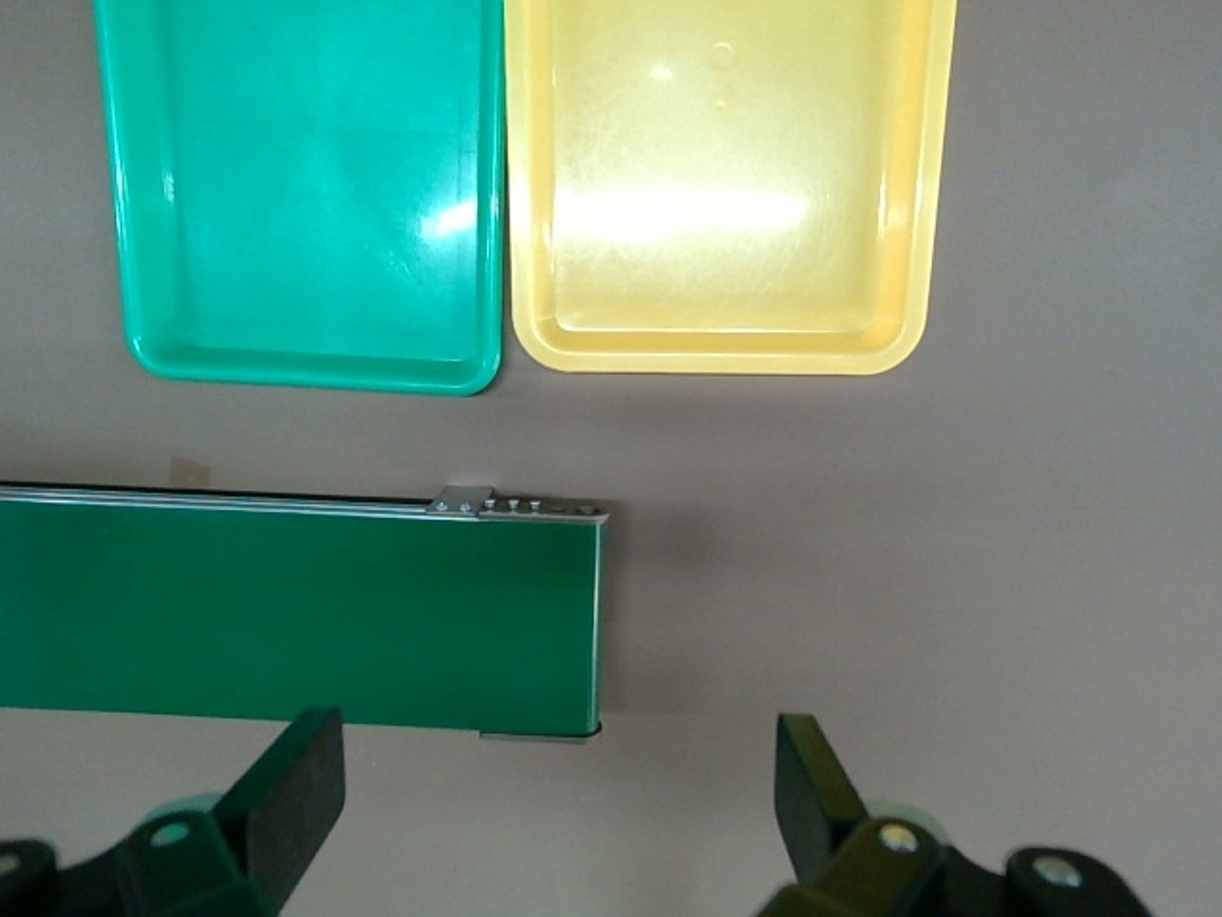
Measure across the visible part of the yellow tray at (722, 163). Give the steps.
Actual span ≈ 26.3 cm
Edges: (510, 187), (936, 187)
Span in the image = 936 - 510 = 426 px
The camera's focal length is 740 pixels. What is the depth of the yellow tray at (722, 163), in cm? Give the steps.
Depth = focal length · actual span / span in the image = 740 · 26.3 / 426 = 45.7 cm
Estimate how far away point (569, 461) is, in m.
0.52
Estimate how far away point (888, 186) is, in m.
0.47
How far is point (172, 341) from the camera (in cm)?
50.6
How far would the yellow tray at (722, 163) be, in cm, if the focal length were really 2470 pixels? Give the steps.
Depth = focal length · actual span / span in the image = 2470 · 26.3 / 426 = 152.5 cm
